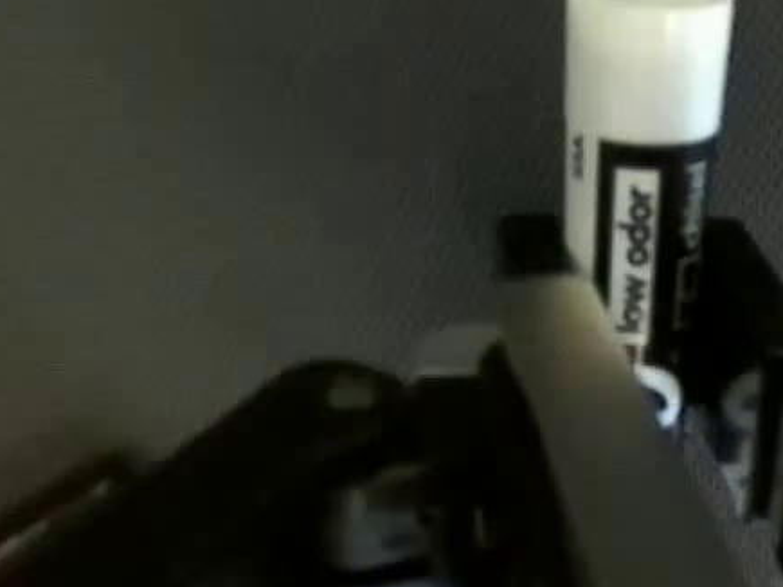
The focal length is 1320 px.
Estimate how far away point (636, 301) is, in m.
0.150
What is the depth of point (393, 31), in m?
0.181
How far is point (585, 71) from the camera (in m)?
0.146
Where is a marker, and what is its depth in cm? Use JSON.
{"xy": [648, 22], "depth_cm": 14.0}
